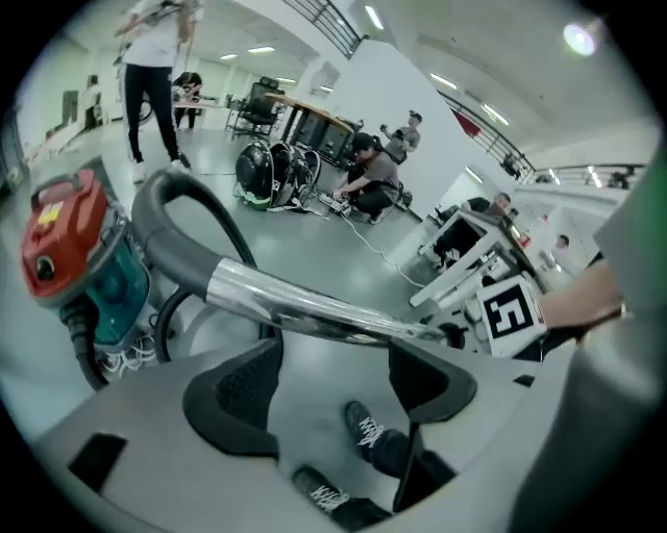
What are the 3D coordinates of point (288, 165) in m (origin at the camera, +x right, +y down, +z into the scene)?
(-0.297, -0.649, 0.904)

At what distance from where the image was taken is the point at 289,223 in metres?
1.045

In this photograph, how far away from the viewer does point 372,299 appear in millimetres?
916

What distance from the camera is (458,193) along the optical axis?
4.257m

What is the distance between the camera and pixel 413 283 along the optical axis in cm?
127.0

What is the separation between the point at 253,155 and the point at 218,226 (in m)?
0.439

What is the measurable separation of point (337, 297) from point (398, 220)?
220.6cm

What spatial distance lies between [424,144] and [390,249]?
310.7 centimetres

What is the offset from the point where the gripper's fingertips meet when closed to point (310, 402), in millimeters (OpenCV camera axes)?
(-89, 416, 321)

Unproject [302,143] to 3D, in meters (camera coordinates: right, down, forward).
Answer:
(-0.780, -3.047, 3.335)

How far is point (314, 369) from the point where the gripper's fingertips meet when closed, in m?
0.535

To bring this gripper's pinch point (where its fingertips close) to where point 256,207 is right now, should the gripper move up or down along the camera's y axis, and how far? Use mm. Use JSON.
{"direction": "up", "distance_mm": 429}

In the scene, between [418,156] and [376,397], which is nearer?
[376,397]

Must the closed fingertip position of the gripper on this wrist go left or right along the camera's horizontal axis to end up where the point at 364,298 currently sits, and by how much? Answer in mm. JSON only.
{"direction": "right", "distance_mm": 167}

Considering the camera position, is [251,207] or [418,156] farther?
[418,156]

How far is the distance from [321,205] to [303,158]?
1.634ft

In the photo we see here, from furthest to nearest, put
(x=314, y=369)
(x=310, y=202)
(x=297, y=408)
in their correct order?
(x=310, y=202) > (x=314, y=369) > (x=297, y=408)

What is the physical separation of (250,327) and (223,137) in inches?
119.14

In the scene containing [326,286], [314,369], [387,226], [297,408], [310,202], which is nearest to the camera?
[297,408]

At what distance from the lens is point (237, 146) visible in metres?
1.744

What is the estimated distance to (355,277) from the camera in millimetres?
983

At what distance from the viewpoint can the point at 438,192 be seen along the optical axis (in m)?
3.122

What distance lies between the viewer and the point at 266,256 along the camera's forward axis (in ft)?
2.524

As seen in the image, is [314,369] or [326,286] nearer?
[314,369]

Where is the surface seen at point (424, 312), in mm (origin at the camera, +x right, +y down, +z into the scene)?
(683, 365, 1065)

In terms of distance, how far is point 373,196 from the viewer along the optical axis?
160.3cm

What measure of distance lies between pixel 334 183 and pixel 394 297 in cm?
193.3
